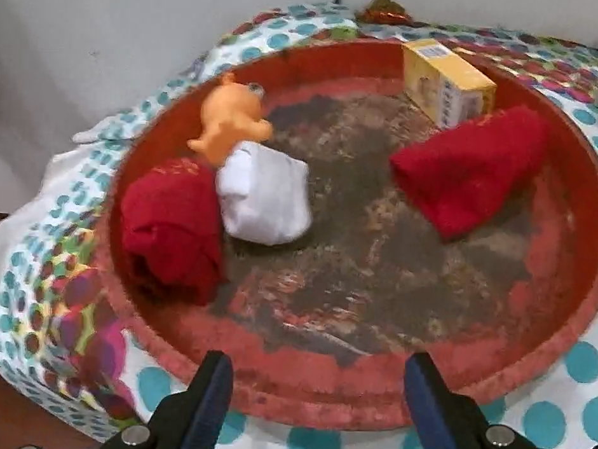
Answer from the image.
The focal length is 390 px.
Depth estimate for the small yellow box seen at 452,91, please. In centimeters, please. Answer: 24.5 centimeters, roughly.
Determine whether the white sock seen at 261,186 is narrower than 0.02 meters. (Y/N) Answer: N.
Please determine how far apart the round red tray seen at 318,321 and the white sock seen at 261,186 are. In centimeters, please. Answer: ~7.7 centimeters
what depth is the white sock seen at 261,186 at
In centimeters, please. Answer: Depth: 20.6 centimeters.
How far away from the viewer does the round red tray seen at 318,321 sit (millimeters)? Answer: Its depth is about 198 millimeters.
